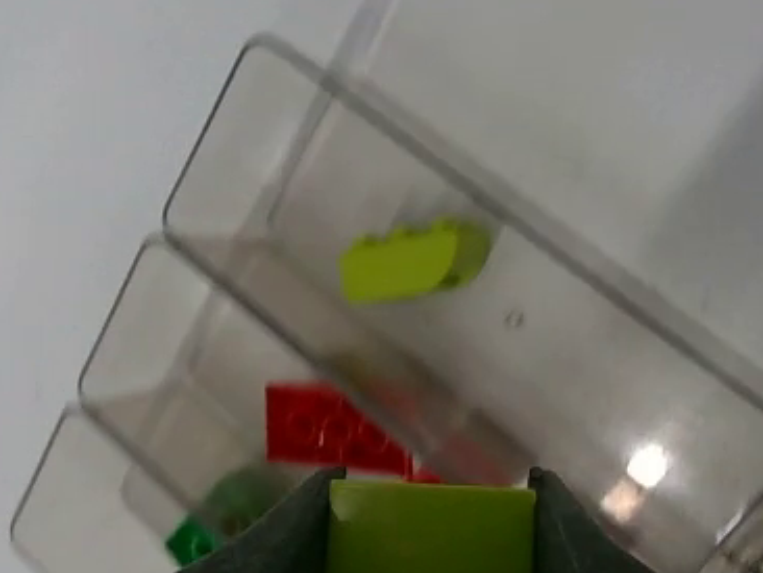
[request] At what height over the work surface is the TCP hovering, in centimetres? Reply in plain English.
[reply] I'd estimate 16.1 cm.
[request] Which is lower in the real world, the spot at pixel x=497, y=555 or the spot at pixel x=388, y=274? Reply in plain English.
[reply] The spot at pixel x=388, y=274 is lower.
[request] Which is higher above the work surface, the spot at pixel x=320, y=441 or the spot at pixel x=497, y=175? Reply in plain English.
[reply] It's the spot at pixel x=320, y=441.
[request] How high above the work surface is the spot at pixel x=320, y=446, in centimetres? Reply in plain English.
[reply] Its height is 2.2 cm.
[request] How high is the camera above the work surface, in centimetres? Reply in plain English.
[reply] The camera is at 29.3 cm.
